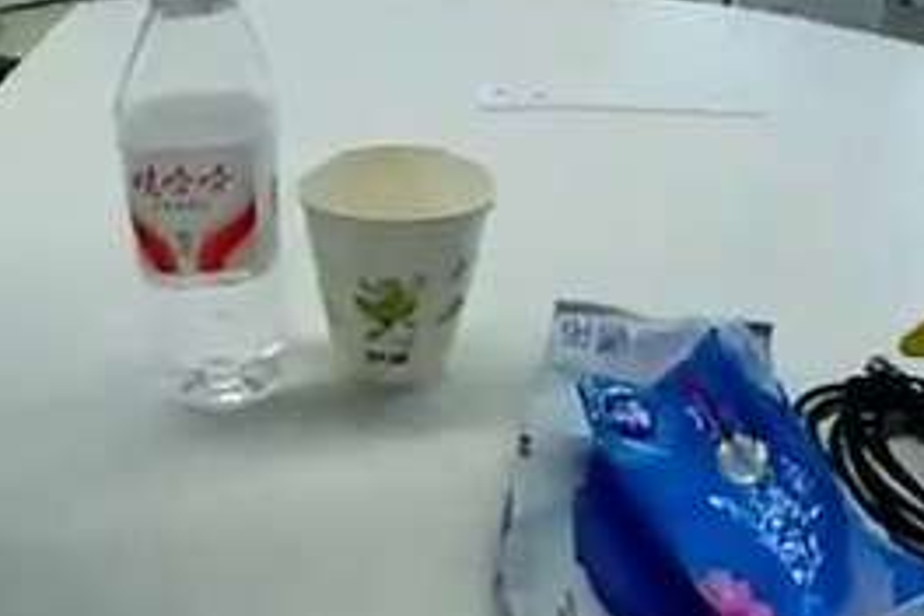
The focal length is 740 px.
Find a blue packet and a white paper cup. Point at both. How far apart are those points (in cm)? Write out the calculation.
Blue packet: pixel (701, 449), depth ≈ 24.4 cm
White paper cup: pixel (421, 194), depth ≈ 28.4 cm
Offset across the image ≈ 13.8 cm
Depth offset = 28.4 − 24.4 = 4.0 cm
Distance = √(offset across the image² + depth offset²) = √(13.8² + 4.0²) = 14.4 cm
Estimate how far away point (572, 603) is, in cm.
21.2
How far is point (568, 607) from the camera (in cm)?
21.0
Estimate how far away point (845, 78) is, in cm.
89.0
